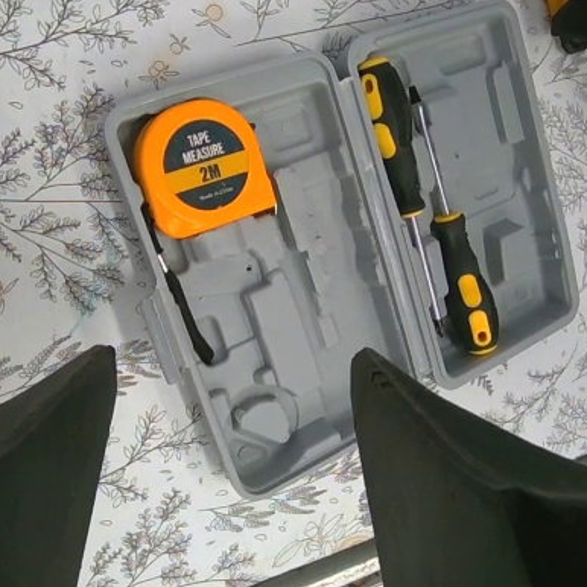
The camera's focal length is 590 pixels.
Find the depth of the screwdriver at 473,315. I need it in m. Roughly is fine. 0.33 m.
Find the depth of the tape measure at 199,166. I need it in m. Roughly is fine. 0.27 m.
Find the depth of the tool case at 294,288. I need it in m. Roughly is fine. 0.31 m.
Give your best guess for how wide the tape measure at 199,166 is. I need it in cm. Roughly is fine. 6 cm.
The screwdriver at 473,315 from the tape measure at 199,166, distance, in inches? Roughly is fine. 7 in.
